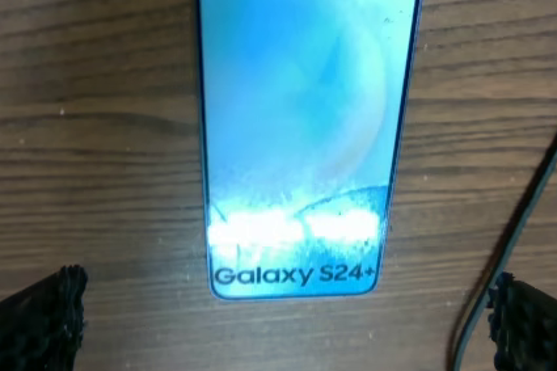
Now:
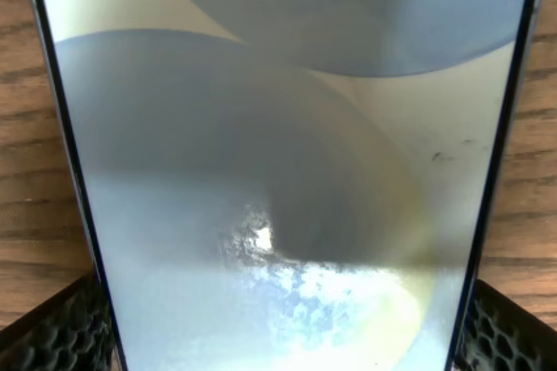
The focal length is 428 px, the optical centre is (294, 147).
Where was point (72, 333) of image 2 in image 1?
on the gripper
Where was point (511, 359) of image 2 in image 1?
on the gripper
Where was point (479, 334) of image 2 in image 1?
on the gripper
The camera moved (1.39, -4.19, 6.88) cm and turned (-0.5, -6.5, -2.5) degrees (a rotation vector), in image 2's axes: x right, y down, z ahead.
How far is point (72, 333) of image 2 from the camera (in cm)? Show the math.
In image 1: it moves with the camera, so can't triangulate
Depth ≈ 7.4 cm
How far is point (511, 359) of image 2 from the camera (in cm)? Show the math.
In image 1: it moves with the camera, so can't triangulate
Depth ≈ 7.3 cm
